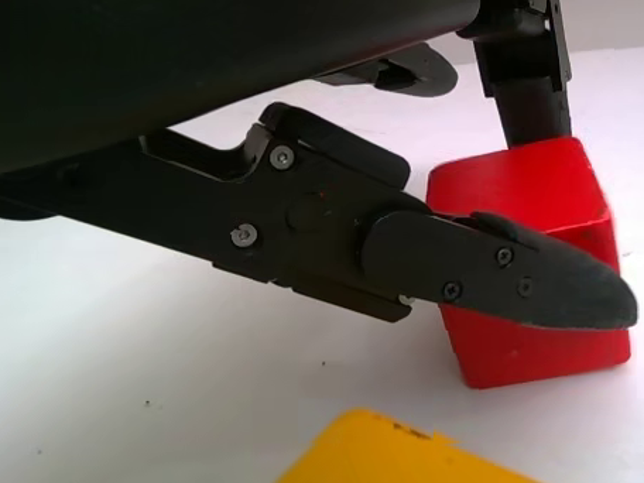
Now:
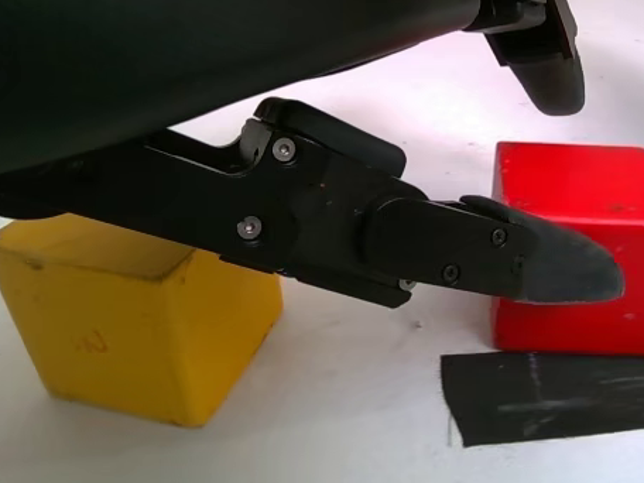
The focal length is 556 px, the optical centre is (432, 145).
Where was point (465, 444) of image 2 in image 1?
out of view
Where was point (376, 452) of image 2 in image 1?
out of view
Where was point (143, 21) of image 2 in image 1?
on the gripper
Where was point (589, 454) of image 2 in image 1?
out of view
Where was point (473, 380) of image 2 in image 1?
out of view
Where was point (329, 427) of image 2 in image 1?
out of view
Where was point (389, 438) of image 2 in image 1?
out of view
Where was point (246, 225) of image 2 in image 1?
on the gripper
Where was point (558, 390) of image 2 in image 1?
out of view
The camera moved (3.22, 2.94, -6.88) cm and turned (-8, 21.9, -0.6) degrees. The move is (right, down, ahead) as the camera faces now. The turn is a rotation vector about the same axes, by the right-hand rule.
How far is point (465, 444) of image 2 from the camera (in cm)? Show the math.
Match in image 1: out of view, so can't triangulate
Estimated depth ≈ 13.0 cm
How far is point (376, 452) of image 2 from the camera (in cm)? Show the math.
Match in image 1: out of view, so can't triangulate
Estimated depth ≈ 12.7 cm
